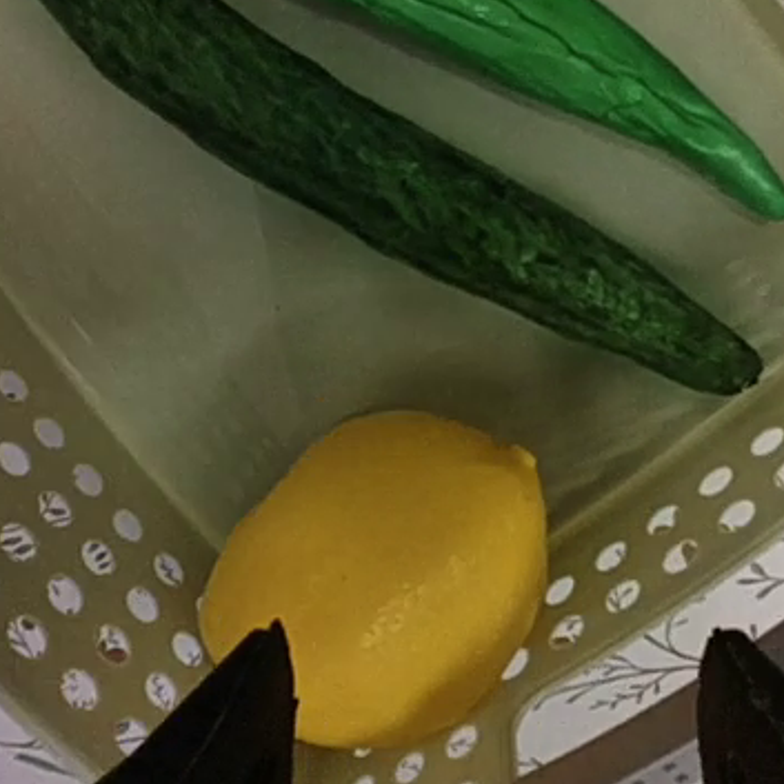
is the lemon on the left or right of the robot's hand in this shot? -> left
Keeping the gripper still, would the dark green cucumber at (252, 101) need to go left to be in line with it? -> no
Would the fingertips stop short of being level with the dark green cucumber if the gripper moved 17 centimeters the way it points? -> no
